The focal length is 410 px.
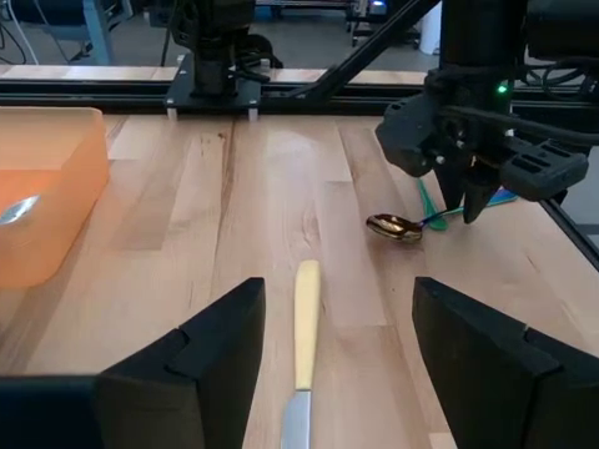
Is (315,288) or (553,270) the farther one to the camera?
(553,270)

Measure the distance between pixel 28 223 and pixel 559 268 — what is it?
42.0 cm

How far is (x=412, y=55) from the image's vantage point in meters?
3.233

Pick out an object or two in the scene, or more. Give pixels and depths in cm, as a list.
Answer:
- yellow-handled knife (306, 326): 28.7 cm

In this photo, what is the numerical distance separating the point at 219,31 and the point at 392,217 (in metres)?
0.316

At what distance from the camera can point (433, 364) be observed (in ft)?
0.302

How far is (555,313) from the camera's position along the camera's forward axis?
1.000 ft

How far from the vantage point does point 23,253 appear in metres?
0.288

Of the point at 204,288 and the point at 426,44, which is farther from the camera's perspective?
the point at 426,44

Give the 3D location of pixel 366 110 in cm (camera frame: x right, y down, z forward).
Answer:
(9.2, -15.7, 55.5)

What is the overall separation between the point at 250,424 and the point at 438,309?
18.6 cm

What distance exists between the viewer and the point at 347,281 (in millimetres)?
324

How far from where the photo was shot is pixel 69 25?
6.301 feet

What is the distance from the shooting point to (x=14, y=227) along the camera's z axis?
0.273 metres

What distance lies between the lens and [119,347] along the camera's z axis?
0.270m

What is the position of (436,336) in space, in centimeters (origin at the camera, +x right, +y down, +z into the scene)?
(3.1, 2.5, 9.0)

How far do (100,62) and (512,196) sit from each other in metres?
2.143

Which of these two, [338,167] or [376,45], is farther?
[376,45]
